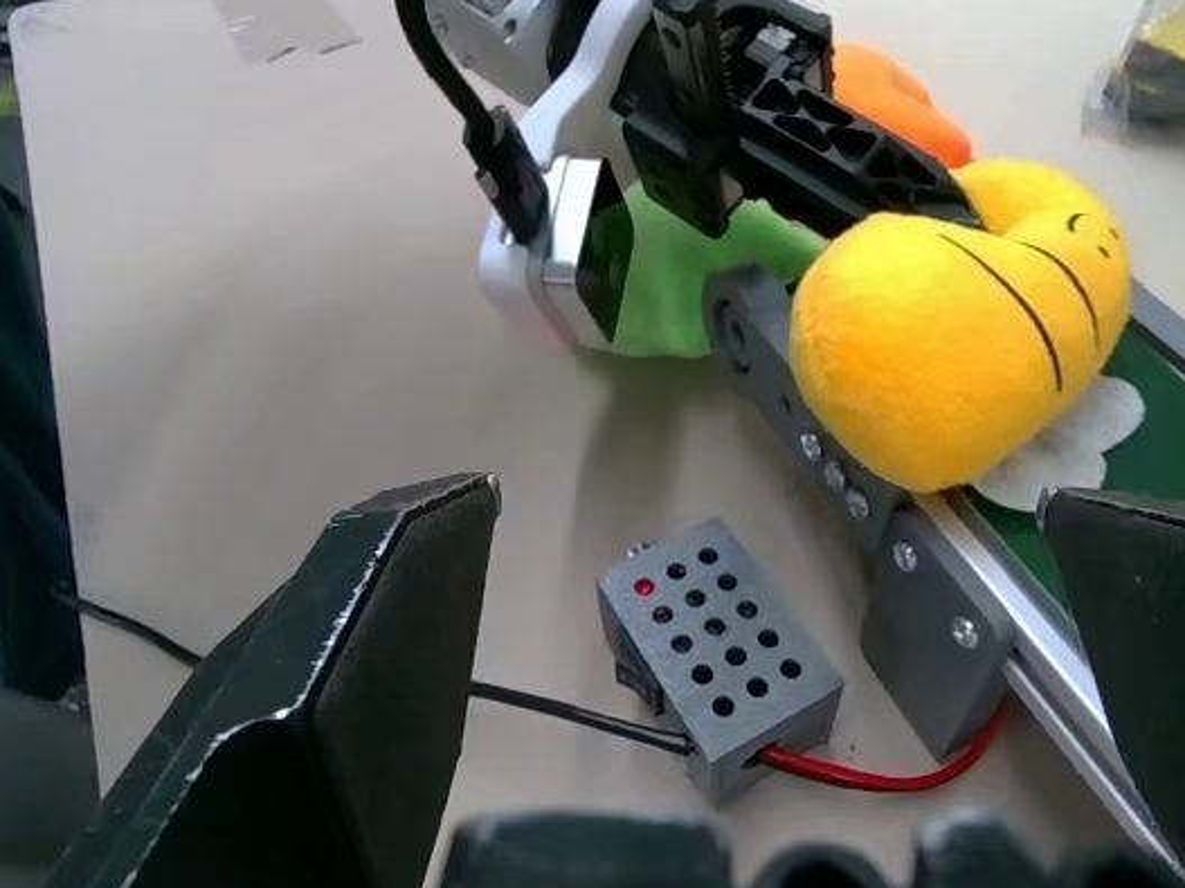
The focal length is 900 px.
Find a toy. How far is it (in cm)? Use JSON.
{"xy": [956, 329], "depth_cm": 18.4}
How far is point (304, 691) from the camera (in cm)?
5.9
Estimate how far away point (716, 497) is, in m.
0.289
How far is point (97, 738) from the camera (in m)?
0.235
